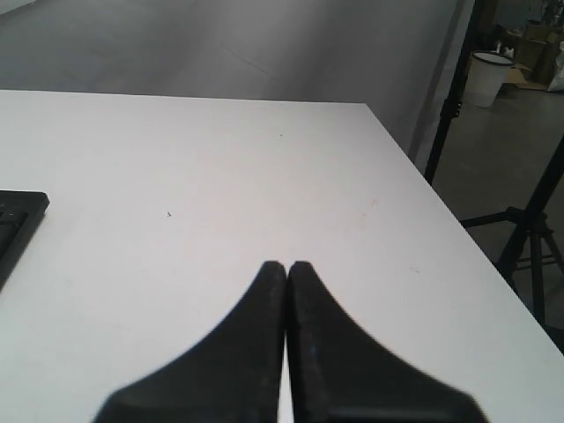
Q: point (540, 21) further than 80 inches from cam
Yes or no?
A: yes
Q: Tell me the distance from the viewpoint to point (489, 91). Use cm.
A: The camera is 274.2 centimeters from point (489, 91).
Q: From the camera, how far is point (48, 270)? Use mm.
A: I'd say 331 millimeters.
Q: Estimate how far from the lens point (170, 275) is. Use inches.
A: Looks like 13.4 inches.
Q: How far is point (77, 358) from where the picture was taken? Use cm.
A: 27.3 centimeters.
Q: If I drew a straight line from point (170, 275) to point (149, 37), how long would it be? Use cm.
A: Estimated: 59.4 centimeters.
